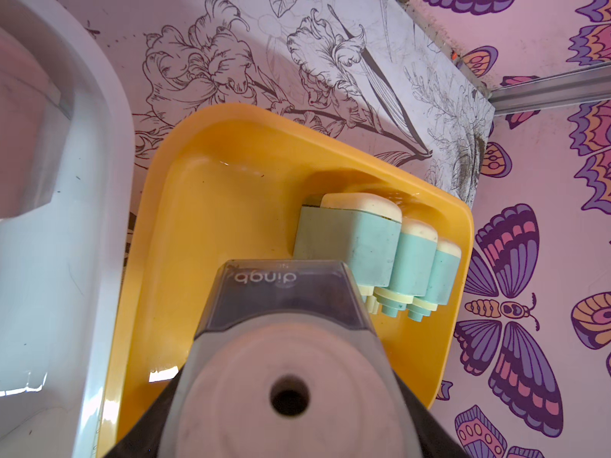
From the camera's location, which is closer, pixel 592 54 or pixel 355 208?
pixel 355 208

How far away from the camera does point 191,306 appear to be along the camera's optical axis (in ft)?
0.64

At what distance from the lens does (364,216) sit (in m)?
0.18

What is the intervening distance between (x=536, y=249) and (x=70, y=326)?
58.6cm

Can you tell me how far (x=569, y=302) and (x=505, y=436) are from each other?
220 millimetres

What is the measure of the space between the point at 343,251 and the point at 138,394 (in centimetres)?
17.8

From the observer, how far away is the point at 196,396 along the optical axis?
0.06m

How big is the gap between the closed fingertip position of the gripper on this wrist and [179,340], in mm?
139

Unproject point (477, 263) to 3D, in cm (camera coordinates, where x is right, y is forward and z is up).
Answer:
(31.2, 49.5, -5.8)

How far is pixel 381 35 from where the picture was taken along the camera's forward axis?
0.867 feet

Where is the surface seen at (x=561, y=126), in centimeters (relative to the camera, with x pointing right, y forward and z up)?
(39.7, 42.7, 15.0)

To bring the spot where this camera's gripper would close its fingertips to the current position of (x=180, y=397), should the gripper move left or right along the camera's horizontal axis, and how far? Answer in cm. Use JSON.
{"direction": "left", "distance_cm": 2.2}

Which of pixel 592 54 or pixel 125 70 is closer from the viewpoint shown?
pixel 125 70

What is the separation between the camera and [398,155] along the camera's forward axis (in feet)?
1.03

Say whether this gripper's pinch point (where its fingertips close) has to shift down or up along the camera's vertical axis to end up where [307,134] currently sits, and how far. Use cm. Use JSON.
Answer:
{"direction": "up", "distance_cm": 10.2}

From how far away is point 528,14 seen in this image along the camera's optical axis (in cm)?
31.5

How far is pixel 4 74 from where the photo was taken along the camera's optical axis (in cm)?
7.4

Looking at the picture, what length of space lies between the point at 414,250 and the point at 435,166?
198mm

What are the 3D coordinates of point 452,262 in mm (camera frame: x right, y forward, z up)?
(141, 259, -30)

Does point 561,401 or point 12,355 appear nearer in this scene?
point 12,355

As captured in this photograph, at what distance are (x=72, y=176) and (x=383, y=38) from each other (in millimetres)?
294

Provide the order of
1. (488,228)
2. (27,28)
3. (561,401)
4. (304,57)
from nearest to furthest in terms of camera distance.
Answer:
(27,28)
(304,57)
(561,401)
(488,228)

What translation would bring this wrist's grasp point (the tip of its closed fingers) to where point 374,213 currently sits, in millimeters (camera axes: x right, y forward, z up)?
(55, 90, 59)

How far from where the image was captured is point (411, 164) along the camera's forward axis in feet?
1.09

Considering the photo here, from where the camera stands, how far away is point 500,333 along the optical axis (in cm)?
45.8

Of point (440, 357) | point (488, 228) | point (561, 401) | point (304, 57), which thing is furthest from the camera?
point (488, 228)

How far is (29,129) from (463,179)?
48.2 centimetres
